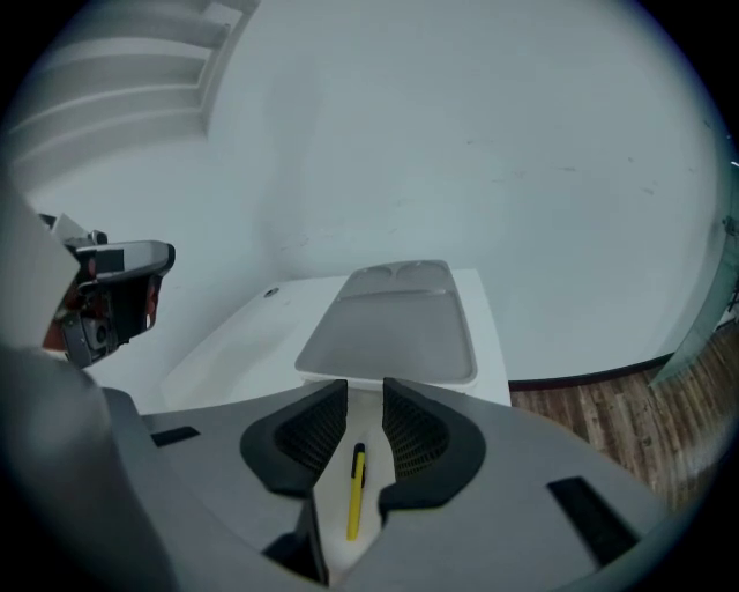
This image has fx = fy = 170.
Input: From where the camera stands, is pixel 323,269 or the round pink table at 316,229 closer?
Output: Can't see any round pink table
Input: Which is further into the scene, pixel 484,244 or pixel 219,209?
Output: pixel 219,209
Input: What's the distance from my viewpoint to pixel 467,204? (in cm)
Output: 39.6
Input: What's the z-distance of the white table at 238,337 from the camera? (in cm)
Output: 42.8
